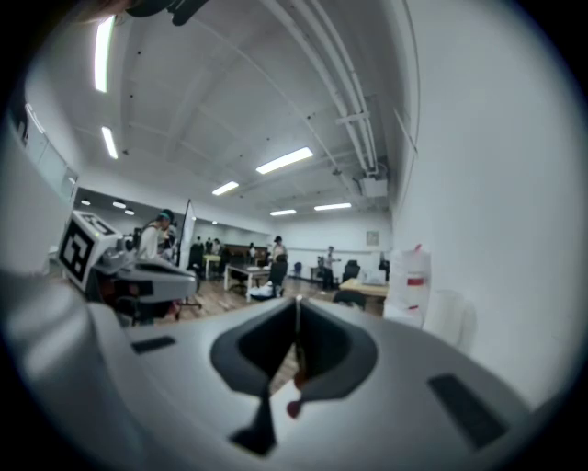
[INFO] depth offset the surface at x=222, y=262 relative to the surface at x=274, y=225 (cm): -277
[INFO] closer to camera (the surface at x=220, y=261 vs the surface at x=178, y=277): surface at x=178, y=277
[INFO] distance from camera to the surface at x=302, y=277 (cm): 617
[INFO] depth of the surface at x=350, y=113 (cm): 178
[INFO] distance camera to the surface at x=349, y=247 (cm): 522
